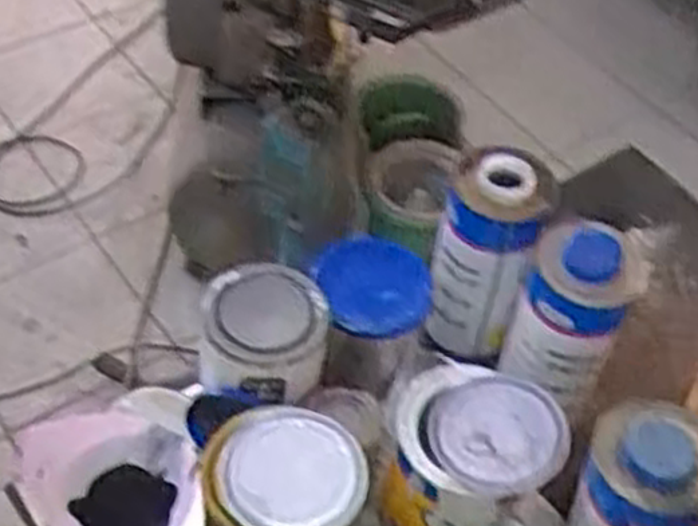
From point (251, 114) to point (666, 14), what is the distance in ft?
4.288

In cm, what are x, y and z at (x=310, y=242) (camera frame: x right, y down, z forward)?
(-4.6, -2.4, 122.8)

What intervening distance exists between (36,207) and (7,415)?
1.778ft

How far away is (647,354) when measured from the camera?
1004 millimetres

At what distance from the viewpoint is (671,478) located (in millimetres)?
656

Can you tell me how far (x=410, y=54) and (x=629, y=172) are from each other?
1.326 m

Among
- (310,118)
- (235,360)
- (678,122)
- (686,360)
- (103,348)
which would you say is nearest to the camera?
(235,360)

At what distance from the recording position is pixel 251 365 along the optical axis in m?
0.790

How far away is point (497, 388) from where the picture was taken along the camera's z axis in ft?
2.504

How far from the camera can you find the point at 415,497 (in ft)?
2.483

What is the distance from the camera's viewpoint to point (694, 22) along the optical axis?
7.913ft

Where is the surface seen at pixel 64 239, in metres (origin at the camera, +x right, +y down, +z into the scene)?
(-0.572, -0.047, 2.111)

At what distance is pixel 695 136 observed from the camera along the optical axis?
2.579m

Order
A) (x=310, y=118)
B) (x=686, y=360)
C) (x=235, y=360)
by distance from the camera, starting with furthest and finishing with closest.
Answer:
(x=310, y=118), (x=686, y=360), (x=235, y=360)

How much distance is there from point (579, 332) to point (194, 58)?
1.065 metres

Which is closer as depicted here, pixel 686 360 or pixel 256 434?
pixel 256 434

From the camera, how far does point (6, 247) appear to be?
208.4 centimetres

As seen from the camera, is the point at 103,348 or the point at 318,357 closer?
the point at 318,357

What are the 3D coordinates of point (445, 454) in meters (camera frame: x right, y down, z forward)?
(0.068, 0.135, 0.732)

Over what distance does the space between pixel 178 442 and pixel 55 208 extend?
1.510 m

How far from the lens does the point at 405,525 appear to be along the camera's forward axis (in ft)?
2.617

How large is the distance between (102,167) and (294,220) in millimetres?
1119

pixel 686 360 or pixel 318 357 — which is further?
pixel 686 360
